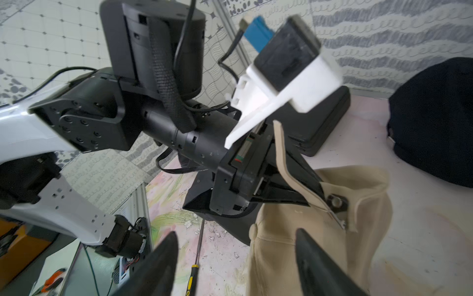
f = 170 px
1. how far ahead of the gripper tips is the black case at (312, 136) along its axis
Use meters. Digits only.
0.29
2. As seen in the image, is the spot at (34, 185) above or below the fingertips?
above
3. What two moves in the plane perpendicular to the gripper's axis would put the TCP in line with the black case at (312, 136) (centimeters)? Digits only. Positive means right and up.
18, -7
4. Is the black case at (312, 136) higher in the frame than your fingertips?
yes
